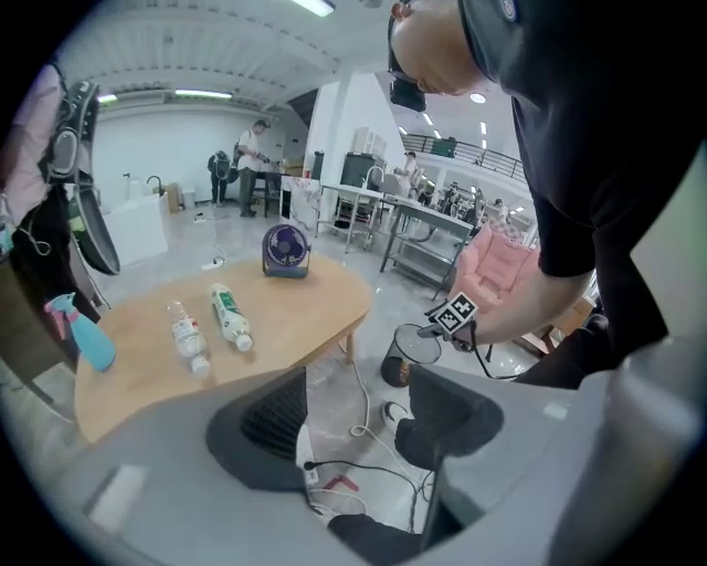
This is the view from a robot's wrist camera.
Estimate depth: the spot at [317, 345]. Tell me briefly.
The camera is separated from the spot at [317, 345] by 15.0 in.
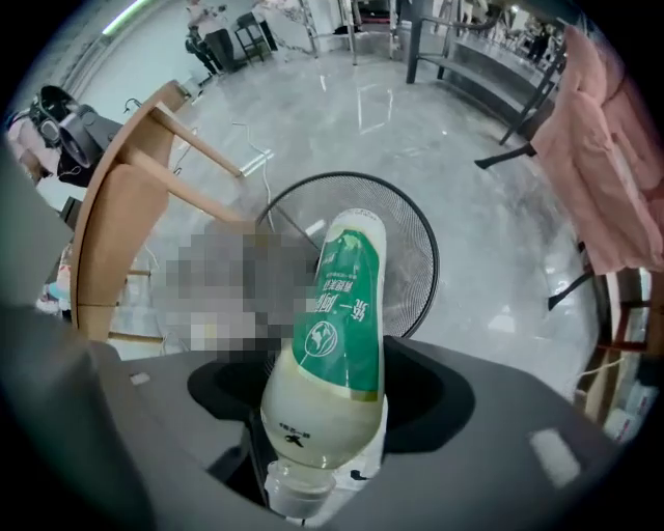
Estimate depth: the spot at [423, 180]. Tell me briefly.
The camera is separated from the spot at [423, 180] by 17.2 in.
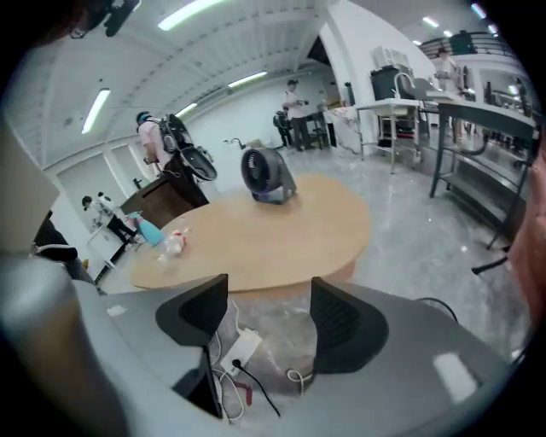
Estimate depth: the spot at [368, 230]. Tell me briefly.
The camera is separated from the spot at [368, 230] by 9.0 in.
